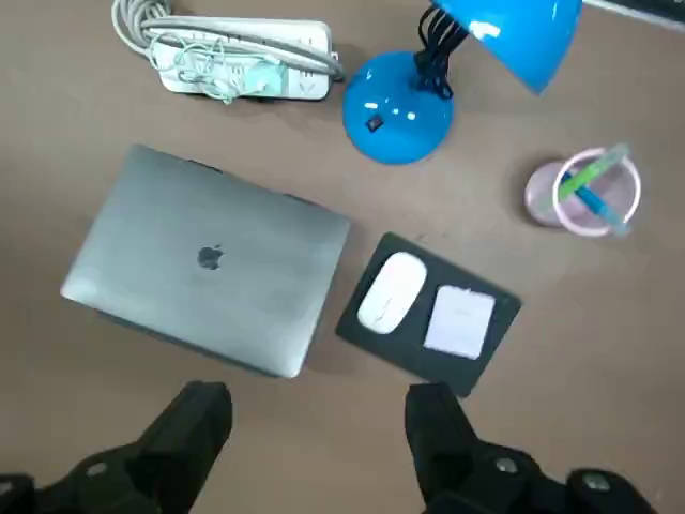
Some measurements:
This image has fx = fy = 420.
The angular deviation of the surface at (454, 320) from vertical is 89 deg.
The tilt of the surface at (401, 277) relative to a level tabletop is 6 deg.
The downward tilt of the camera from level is 81 deg.
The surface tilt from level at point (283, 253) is 19 deg.
